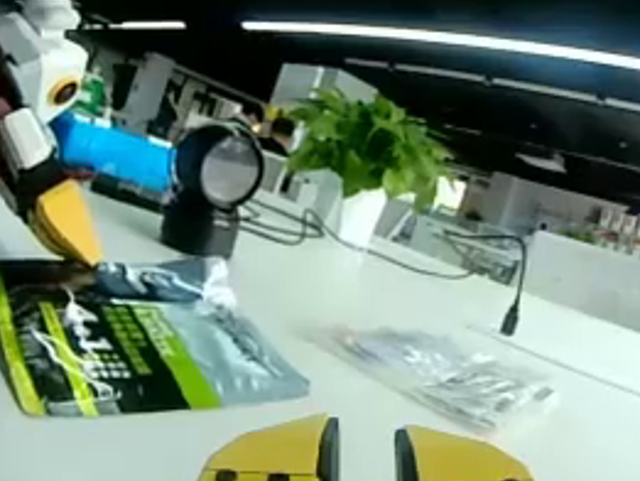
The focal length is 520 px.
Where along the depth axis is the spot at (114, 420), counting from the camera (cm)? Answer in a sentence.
The spot at (114, 420) lies at roughly 18.8cm from the camera.
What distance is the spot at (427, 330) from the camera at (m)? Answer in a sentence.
In camera coordinates, the spot at (427, 330) has a depth of 0.512m.
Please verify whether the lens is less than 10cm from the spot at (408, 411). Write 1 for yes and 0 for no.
0
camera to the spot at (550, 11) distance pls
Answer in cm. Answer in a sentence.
The camera sees the spot at (550, 11) at a depth of 339.0cm.
